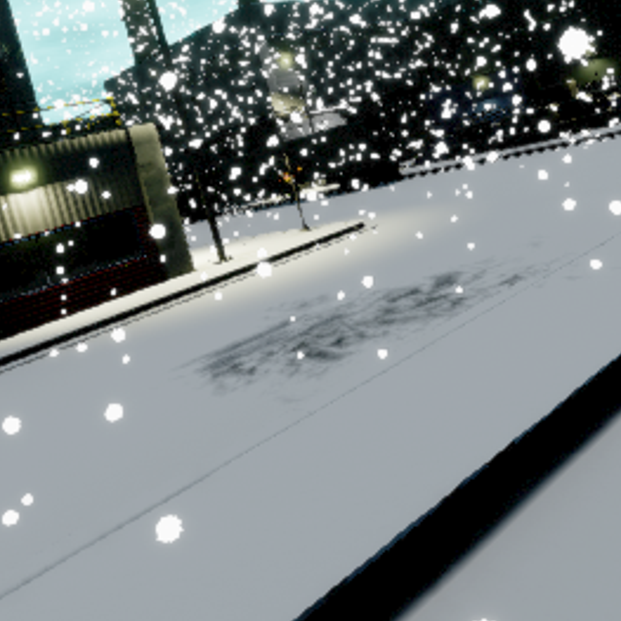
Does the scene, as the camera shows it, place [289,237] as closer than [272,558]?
No

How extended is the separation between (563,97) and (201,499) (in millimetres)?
37430

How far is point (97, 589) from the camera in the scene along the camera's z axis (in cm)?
584

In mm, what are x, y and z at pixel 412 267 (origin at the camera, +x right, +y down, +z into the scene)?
(2175, -989, 16040)

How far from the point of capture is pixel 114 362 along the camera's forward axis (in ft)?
49.0

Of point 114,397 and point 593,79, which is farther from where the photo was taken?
point 593,79

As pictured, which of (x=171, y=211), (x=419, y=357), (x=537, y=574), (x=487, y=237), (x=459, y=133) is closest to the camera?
(x=537, y=574)

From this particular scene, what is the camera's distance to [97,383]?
13.5 meters

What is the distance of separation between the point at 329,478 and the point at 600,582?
226cm

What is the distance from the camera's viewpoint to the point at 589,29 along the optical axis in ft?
128

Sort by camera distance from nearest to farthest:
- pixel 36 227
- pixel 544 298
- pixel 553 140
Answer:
pixel 544 298 → pixel 36 227 → pixel 553 140

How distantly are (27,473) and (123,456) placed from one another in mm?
1366

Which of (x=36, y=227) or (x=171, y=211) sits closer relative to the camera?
(x=36, y=227)

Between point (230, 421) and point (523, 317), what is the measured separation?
150 inches

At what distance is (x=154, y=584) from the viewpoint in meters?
5.66

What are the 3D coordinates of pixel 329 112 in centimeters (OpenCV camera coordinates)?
(156, -1612, 5886)

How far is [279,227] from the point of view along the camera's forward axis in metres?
34.2

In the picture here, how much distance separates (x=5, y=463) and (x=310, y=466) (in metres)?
5.37

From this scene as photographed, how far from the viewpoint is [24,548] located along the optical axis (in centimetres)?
761

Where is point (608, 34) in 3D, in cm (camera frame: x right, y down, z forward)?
(1607, -1494, 3839)

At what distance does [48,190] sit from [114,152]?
2.40 m

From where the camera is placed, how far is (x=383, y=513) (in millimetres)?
5678

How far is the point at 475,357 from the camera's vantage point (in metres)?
8.39
